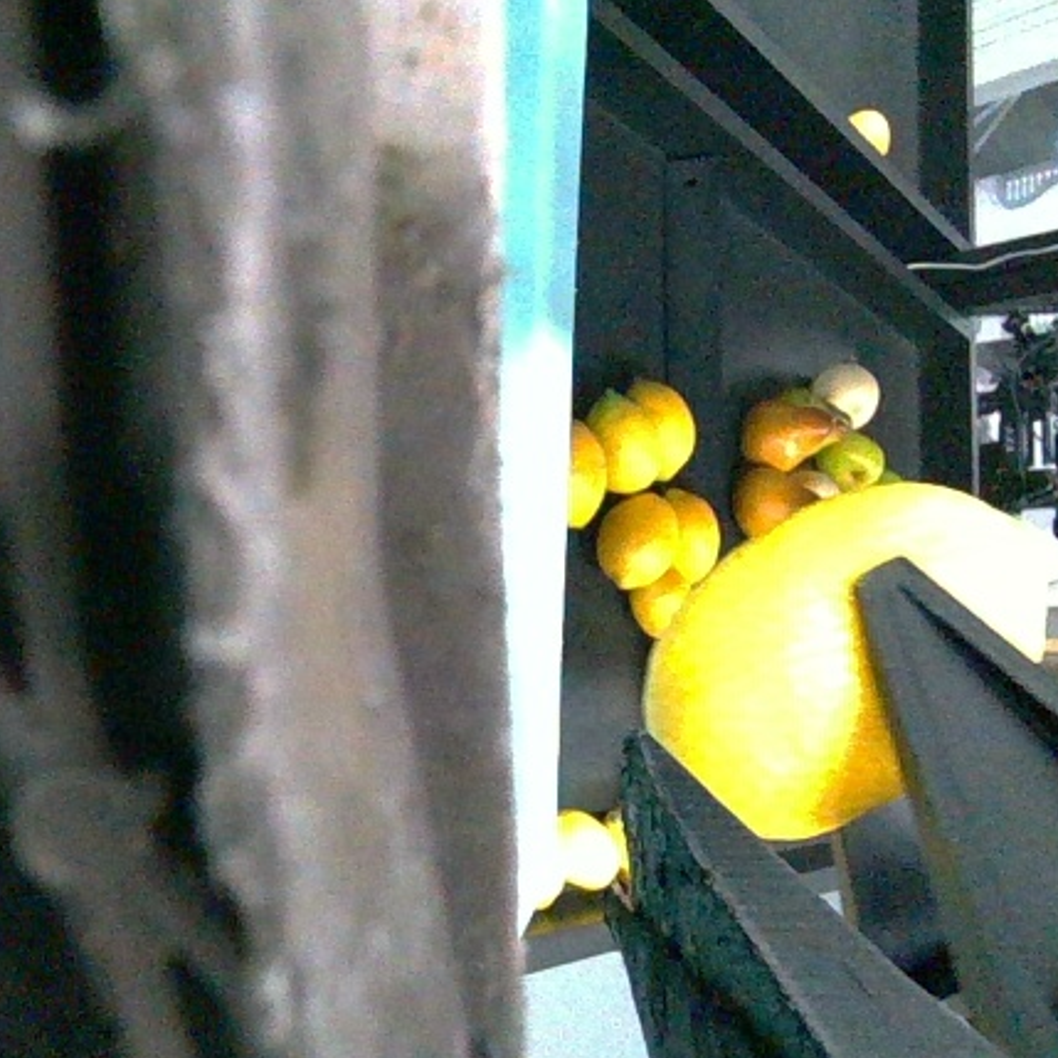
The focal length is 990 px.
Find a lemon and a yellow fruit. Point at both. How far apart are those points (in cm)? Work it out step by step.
Lemon: pixel (664, 400), depth ≈ 83.5 cm
Yellow fruit: pixel (637, 543), depth ≈ 81.6 cm
Difference in the image plane ≈ 12.4 cm
Depth difference = 83.5 - 81.6 = 1.9 cm
Straight-line distance = √(difference in the image plane² + depth difference²) = √(12.4² + 1.9²) = 12.5 cm
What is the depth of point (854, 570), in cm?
17.1
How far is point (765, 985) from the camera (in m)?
0.068
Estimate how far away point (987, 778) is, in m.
0.154
